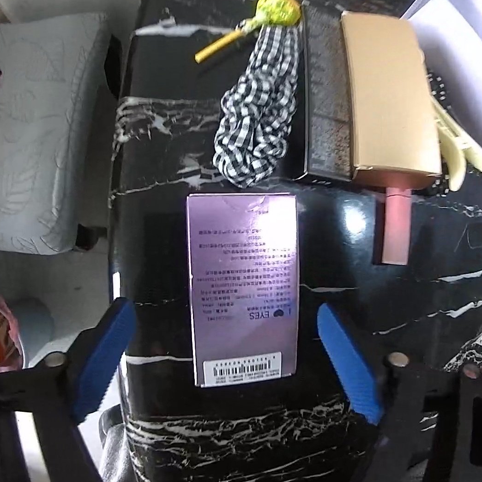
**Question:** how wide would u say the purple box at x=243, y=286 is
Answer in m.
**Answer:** 0.050 m

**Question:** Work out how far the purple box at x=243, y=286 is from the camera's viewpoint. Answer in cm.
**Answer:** 12.2 cm

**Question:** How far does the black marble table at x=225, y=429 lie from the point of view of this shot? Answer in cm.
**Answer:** 13.4 cm

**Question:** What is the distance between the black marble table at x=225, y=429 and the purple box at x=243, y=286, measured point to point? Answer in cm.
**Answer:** 9.3 cm

